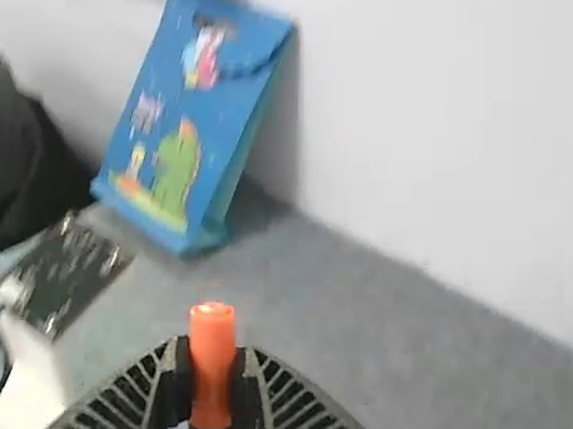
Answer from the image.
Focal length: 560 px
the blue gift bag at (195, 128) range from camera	25.1in
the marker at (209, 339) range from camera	4.7in
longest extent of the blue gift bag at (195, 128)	11.0in
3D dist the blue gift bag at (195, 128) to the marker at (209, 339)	21.6in
